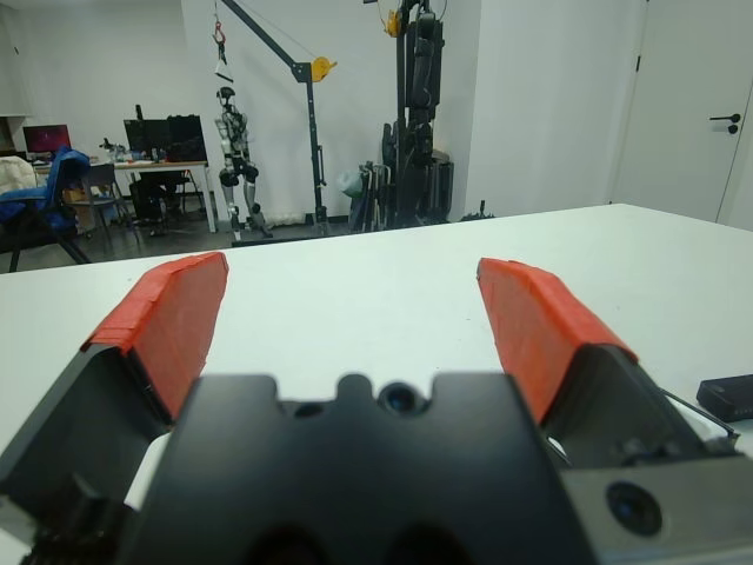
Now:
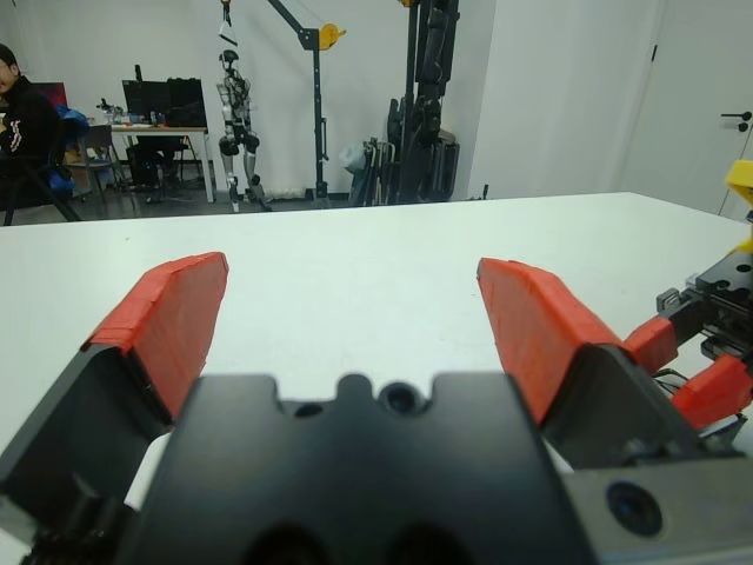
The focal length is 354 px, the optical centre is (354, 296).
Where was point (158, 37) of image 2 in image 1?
[157, 77]
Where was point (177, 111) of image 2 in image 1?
[177, 146]
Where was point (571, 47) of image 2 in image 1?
[555, 65]
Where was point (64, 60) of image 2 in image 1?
[66, 103]
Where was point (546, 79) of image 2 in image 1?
[533, 97]
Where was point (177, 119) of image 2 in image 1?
[177, 154]
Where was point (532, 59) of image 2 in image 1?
[518, 79]
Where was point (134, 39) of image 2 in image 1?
[134, 80]
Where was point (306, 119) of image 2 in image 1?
[302, 148]
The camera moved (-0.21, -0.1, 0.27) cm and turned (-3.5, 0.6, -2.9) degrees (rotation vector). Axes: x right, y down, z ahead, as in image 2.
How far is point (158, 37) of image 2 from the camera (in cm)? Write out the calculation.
Match in image 1: (157, 77)
Lens distortion: small
Without the rotation = (157, 77) rotated by (3.5, -0.6, 2.9) degrees = (156, 34)
Parallax in y = 34 - 37 = -3 px, too small to triangulate
Depth by eye ≈ 319.4 cm
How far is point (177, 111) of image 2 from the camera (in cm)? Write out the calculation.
Match in image 1: (177, 146)
Lens distortion: small
Without the rotation = (177, 146) rotated by (3.5, -0.6, 2.9) degrees = (176, 110)
Parallax in x = 176 - 177 = -1 px, too small to triangulate
Depth by eye ≈ 307.0 cm
